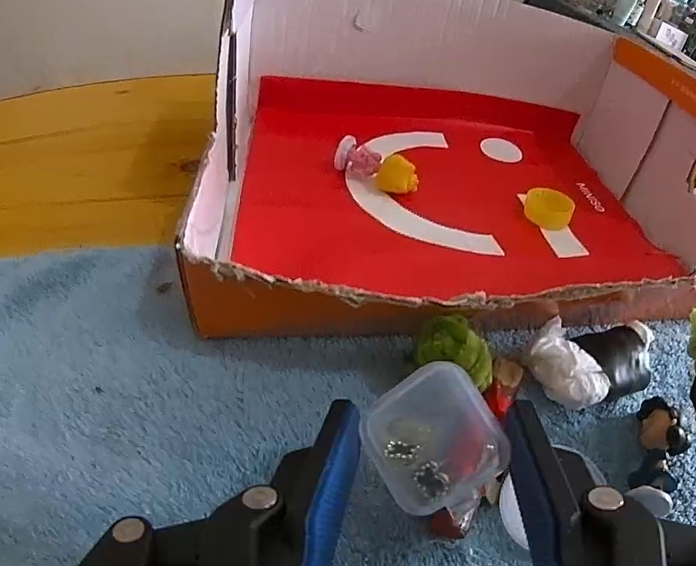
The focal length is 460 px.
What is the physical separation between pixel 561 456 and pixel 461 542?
0.218 ft

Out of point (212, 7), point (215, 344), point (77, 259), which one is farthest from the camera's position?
point (212, 7)

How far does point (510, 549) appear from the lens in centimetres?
12.8

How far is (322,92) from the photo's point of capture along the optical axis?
0.308m

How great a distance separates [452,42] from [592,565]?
1.066 ft

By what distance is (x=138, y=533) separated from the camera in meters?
0.069

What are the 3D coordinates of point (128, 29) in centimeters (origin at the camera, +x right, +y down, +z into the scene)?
(-63.4, -68.1, 101.4)

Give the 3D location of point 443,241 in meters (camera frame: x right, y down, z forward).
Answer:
(0.048, -0.021, 0.230)

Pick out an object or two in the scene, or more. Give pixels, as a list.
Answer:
- small clear plastic tub (434,442)

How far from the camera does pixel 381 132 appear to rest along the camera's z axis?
0.310 meters

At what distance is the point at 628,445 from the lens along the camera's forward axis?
0.155 metres

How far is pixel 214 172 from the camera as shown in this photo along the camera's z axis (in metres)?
0.202

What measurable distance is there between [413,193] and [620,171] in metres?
0.169

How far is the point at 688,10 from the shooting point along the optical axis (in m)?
0.927

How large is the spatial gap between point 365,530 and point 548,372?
0.093 m

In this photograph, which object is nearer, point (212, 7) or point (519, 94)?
point (519, 94)

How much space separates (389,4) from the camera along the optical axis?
0.272 m

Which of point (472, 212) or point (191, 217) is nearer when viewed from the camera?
point (191, 217)
